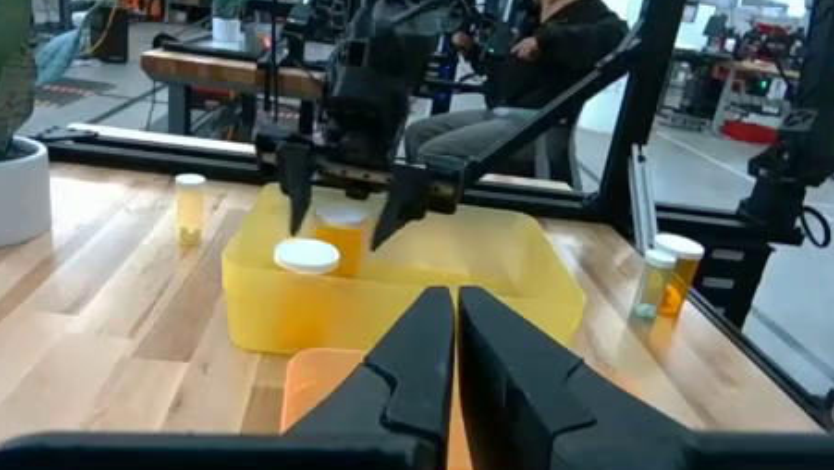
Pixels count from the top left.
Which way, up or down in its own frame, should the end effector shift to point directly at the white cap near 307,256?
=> You'd move down.
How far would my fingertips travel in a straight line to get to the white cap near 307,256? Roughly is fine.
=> My estimate: 32 centimeters.
